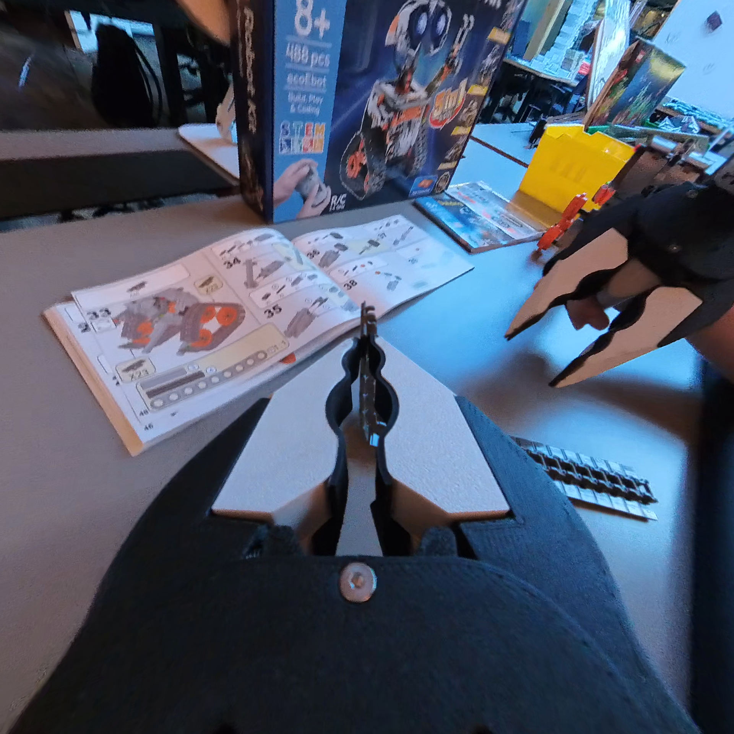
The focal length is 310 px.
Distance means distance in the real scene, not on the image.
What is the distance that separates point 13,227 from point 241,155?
192 mm

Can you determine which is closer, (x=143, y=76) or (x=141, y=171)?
(x=141, y=171)

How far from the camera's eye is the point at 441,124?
0.380 meters

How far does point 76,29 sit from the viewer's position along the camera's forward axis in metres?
2.435

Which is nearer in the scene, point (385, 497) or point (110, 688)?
point (110, 688)

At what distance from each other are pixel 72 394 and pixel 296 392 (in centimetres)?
16.0

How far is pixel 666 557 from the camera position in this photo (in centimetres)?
19.7

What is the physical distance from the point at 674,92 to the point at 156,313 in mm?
4281

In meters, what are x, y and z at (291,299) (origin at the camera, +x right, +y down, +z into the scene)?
(-0.057, -0.051, 0.234)

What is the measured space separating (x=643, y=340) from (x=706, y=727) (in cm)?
19.1

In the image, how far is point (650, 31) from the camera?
4.161 meters

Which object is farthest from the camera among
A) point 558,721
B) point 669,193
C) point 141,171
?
point 141,171

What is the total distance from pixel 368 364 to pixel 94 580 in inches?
5.72

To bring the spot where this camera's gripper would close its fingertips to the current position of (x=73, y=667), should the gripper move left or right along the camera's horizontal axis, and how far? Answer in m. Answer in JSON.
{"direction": "left", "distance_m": 0.042}

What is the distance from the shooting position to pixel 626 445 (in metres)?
0.250

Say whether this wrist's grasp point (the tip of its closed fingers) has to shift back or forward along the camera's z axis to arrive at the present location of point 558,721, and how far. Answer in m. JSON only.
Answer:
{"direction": "back", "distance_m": 0.115}

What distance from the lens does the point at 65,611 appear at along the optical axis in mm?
121

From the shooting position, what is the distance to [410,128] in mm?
351

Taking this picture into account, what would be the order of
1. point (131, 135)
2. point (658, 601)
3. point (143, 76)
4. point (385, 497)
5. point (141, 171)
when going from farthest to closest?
1. point (143, 76)
2. point (131, 135)
3. point (141, 171)
4. point (658, 601)
5. point (385, 497)

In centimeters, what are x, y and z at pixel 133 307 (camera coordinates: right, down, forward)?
(-16.3, -4.1, 21.4)

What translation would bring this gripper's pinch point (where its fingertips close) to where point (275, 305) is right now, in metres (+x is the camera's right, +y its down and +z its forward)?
(-0.067, -0.031, 0.077)

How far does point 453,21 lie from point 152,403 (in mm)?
427

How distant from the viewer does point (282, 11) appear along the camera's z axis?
21.0cm

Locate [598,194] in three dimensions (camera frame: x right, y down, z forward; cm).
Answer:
(25.4, -19.0, 33.8)

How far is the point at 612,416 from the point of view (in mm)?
267

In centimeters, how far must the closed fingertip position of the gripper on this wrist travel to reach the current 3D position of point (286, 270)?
13.1

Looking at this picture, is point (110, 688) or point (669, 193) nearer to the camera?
point (110, 688)
